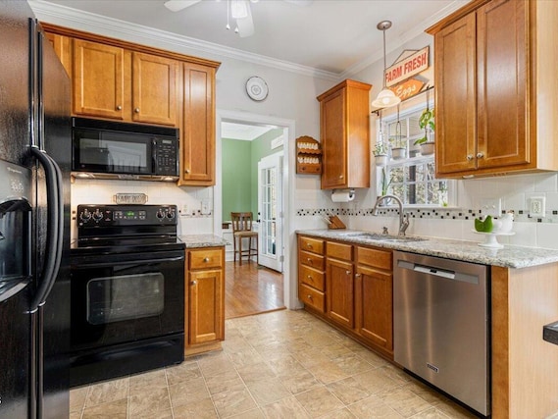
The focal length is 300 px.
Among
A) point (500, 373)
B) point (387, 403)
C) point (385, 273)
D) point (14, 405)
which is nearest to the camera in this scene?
point (14, 405)

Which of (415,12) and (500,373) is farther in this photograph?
(415,12)

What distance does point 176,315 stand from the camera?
2.31 metres

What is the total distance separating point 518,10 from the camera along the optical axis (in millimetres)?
1733

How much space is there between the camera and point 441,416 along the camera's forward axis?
170 centimetres

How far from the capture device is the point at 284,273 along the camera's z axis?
3.55m

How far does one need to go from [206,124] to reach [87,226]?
1.28 m

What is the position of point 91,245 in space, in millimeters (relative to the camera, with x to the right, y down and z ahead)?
(-1319, 256, 2115)

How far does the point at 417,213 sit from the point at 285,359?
5.69 feet

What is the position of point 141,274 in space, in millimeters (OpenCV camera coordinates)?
(-1005, 474, 2194)

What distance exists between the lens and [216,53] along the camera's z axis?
317 centimetres

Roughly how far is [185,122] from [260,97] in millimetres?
1056

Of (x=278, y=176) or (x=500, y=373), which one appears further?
(x=278, y=176)

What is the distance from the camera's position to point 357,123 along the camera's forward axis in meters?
3.24

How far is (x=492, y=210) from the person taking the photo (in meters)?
2.17

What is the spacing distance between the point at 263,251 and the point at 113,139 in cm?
406

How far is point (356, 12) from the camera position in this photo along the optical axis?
2.56 m

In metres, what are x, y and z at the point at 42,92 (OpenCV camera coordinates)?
(-0.86, -0.42, 1.09)

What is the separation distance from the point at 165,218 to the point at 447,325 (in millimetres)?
2215

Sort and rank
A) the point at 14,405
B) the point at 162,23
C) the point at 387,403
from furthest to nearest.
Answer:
1. the point at 162,23
2. the point at 387,403
3. the point at 14,405

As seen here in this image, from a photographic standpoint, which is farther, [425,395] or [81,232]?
[81,232]

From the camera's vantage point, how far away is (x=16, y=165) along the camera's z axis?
81cm

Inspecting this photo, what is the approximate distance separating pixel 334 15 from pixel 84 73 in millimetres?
2099
